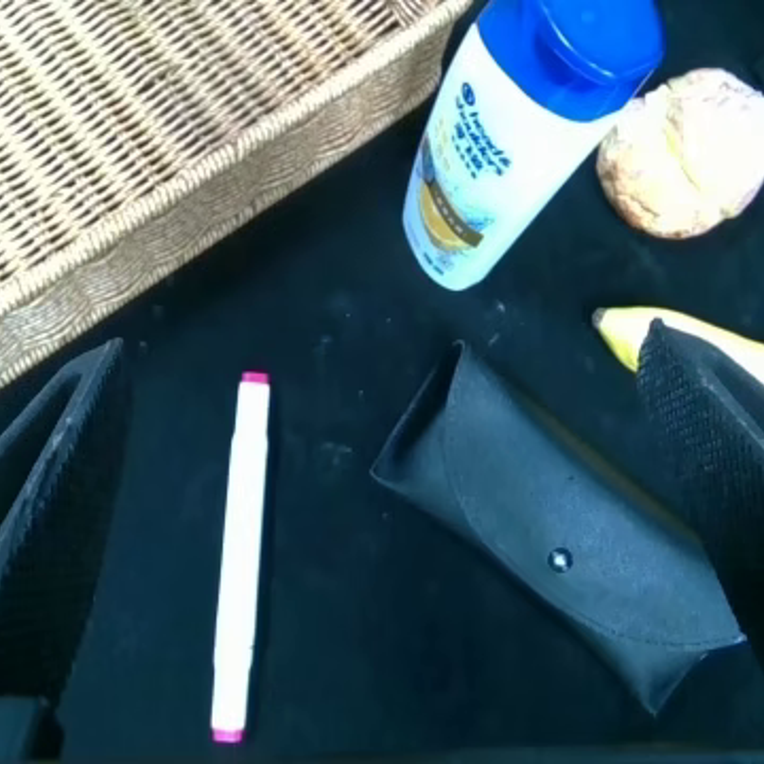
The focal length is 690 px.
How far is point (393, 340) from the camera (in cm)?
32.5
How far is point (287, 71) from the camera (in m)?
0.34
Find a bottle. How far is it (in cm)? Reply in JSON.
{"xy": [559, 56], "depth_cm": 17.9}
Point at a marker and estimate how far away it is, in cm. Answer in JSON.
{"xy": [242, 537], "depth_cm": 29.3}
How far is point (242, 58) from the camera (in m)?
0.34
